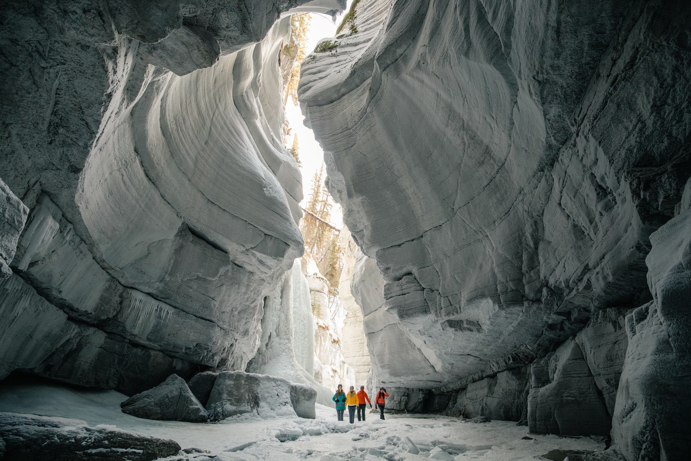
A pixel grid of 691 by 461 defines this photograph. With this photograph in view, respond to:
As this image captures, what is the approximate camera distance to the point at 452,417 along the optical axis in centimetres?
1102

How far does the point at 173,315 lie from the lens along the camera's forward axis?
346 inches

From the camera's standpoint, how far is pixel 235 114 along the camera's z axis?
10.6 meters

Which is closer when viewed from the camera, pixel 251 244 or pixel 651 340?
pixel 651 340

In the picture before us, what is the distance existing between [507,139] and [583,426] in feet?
14.9

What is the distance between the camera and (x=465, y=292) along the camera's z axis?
7590mm

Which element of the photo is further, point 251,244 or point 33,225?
point 251,244

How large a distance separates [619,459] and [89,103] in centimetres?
646

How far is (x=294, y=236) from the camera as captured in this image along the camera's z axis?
10656 millimetres

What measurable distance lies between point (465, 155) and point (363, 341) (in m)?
18.2

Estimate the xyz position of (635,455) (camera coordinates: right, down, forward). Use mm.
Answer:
(2475, 1918, 3049)

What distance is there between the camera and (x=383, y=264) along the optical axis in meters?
9.53

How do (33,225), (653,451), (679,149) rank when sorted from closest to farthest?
(653,451), (679,149), (33,225)

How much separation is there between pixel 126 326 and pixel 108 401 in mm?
1506

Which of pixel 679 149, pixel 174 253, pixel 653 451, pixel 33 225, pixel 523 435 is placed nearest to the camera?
pixel 653 451

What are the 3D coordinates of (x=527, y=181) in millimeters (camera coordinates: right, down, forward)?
(2943, -795, 5770)

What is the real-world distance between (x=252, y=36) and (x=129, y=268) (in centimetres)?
557

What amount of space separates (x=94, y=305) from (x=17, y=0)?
5.60 meters

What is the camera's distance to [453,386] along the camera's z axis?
1161 centimetres

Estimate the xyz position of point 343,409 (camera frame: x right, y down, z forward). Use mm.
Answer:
(-58, 5220, 10398)

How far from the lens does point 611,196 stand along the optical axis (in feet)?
13.9

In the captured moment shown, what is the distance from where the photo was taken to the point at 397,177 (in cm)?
873

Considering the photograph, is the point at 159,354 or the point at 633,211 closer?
the point at 633,211
